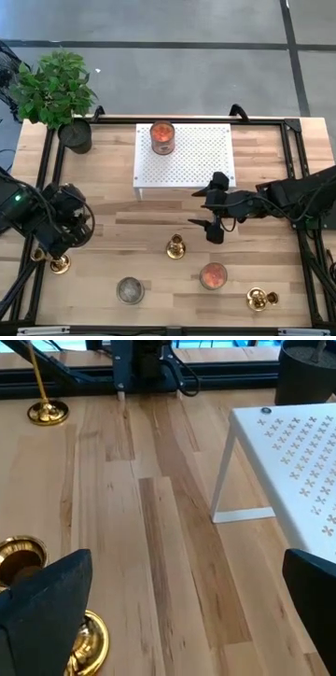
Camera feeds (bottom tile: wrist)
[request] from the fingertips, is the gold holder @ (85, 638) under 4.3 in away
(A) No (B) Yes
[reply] A
